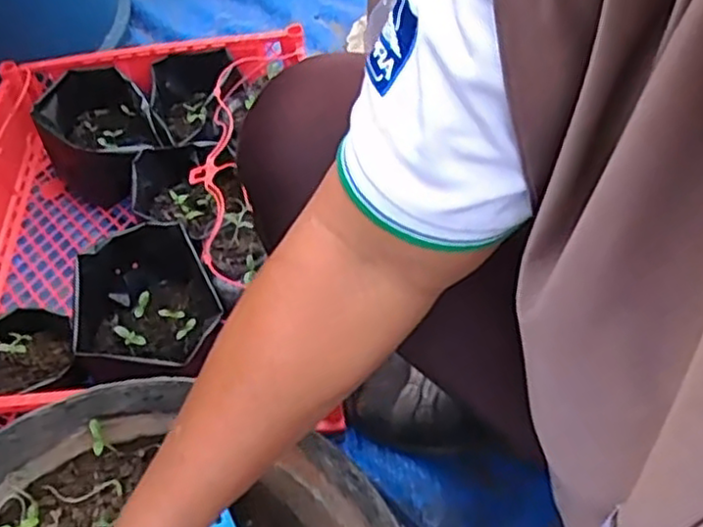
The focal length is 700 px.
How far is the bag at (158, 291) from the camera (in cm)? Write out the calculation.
Opposite edges: (148, 223), (148, 375)
True size ≈ 15.4 cm
Size in pixels = 375 - 223 = 152 px
Distance = focal length × true size / size in pixels = 700 × 15.4 / 152 = 70.9 cm
